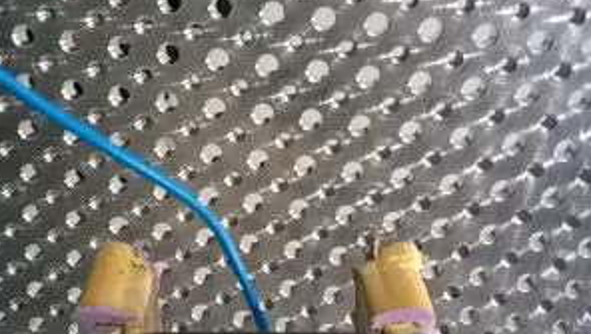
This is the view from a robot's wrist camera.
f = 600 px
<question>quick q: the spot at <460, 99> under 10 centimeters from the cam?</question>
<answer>No</answer>
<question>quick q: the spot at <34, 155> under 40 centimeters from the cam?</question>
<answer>Yes</answer>
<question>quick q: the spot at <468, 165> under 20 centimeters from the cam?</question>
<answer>No</answer>
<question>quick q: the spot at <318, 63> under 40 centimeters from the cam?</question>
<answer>Yes</answer>
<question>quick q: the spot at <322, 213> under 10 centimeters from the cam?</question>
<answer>No</answer>
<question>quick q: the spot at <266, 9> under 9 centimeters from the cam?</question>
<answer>No</answer>
